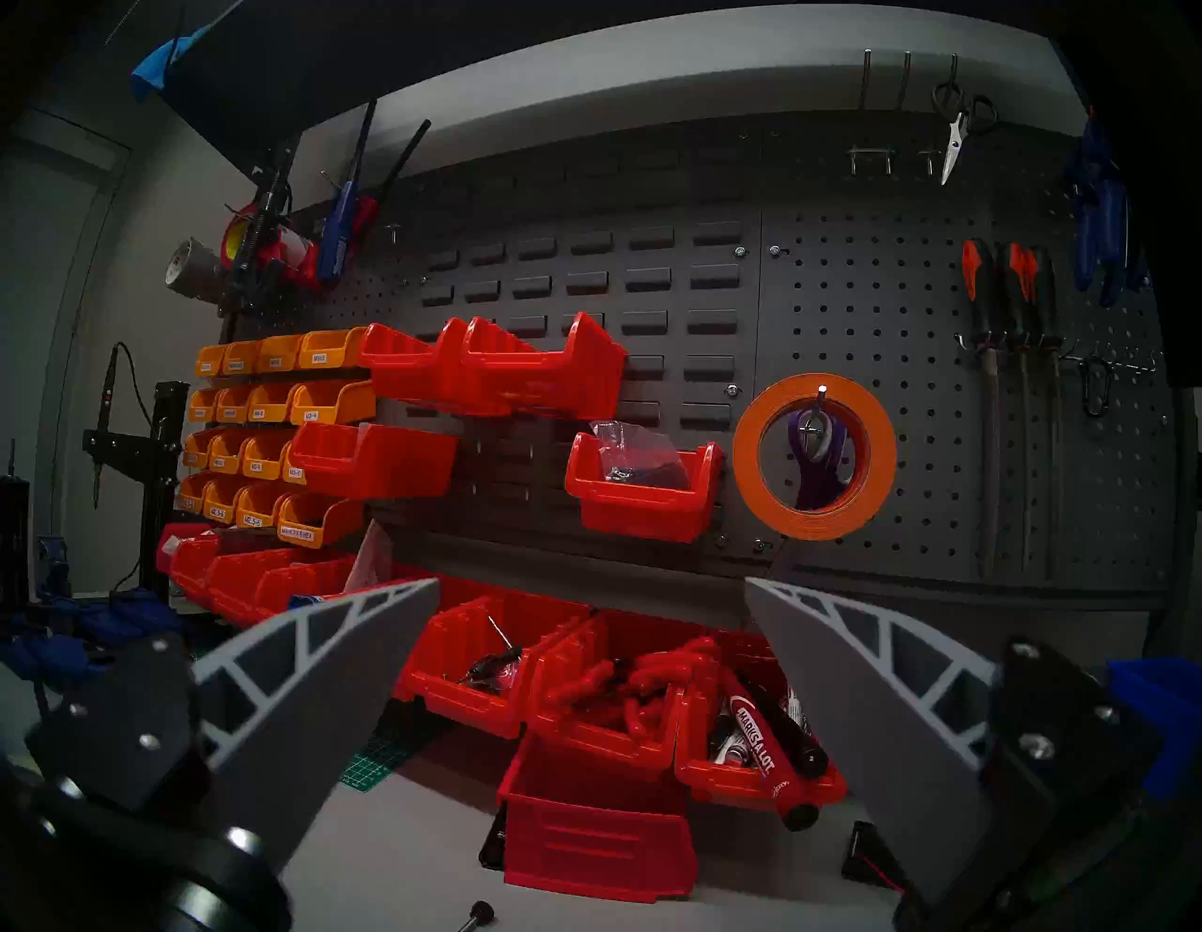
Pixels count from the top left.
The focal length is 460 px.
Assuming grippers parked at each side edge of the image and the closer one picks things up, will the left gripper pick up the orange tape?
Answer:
No
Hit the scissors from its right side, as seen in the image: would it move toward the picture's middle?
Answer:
Yes
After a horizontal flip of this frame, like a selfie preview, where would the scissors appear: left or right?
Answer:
Left
